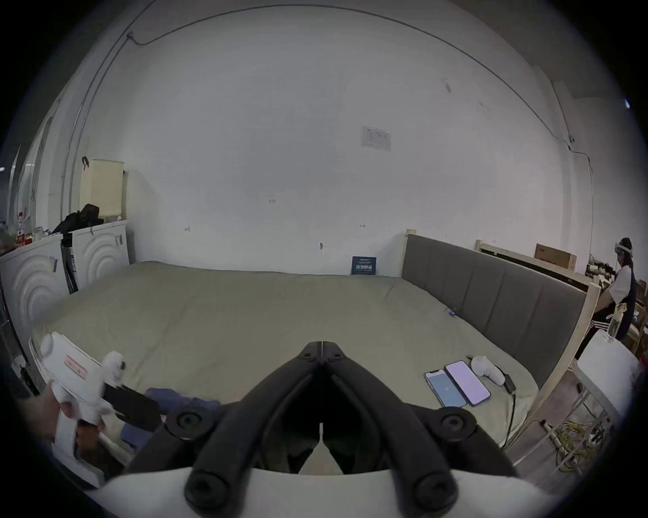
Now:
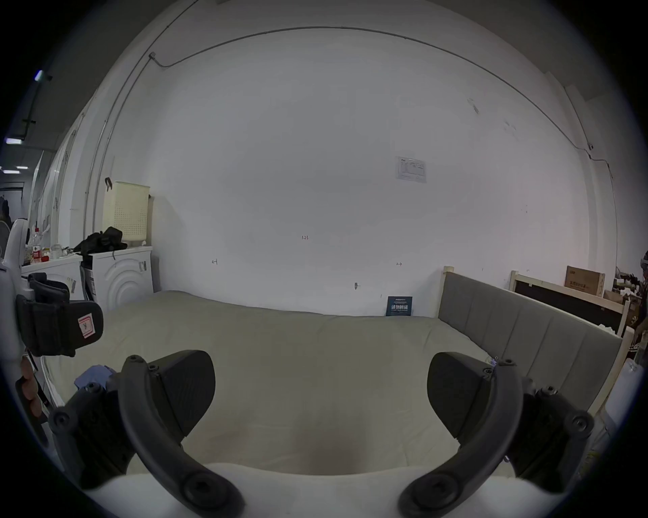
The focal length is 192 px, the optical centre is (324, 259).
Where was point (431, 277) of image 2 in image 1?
[394, 239]
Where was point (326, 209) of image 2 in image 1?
[292, 174]
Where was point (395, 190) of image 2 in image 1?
[359, 157]
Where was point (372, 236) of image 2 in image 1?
[336, 199]
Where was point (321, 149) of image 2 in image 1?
[289, 119]
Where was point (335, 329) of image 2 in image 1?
[301, 284]
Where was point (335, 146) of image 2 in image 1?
[304, 115]
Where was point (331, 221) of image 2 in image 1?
[297, 185]
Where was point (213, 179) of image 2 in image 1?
[186, 149]
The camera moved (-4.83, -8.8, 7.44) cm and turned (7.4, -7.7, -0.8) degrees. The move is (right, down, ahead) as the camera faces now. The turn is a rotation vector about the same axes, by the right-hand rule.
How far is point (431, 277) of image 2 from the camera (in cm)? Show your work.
In image 1: (394, 239)
Lens distortion: too large to triangulate
Depth ≈ 116.2 cm
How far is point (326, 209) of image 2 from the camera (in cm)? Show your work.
In image 1: (292, 174)
Lens distortion: small
Corrected for the turn = (292, 174) rotated by (-7.4, 7.7, 0.8) degrees = (320, 203)
Parallax in x = 320 - 326 = -6 px, too small to triangulate
Depth ≈ 114.5 cm
